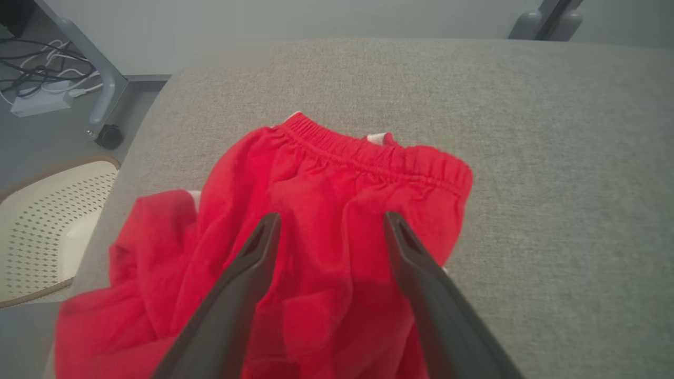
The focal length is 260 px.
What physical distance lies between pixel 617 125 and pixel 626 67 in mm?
99

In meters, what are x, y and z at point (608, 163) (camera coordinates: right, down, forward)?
(0.197, -0.026, 0.181)

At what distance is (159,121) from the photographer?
224 millimetres

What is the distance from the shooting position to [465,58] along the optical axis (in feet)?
0.800

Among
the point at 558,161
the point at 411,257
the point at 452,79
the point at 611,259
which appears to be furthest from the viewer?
the point at 452,79

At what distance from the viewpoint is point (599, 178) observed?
6.91 inches

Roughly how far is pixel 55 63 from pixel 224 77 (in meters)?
1.053

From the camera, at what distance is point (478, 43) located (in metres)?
0.255

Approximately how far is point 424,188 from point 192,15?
1.888ft

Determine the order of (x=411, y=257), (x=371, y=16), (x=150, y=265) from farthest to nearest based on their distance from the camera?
(x=371, y=16), (x=150, y=265), (x=411, y=257)

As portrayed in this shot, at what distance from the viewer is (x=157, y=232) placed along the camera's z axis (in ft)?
0.435

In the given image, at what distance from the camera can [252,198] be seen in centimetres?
14.5

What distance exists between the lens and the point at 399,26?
47.2cm

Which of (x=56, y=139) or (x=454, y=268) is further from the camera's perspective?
(x=56, y=139)

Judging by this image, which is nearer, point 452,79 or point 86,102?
point 452,79

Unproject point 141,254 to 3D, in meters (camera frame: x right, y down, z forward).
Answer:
(-0.098, 0.027, 0.126)

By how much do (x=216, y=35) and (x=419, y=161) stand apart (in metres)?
0.559

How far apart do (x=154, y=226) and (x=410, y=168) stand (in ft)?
0.455

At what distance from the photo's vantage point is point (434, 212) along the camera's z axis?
0.127 m

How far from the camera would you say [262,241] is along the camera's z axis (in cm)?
8.7

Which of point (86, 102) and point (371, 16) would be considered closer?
point (371, 16)

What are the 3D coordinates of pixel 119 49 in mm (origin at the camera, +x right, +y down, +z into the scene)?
(-486, -335, 551)

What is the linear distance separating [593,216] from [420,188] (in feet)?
0.421
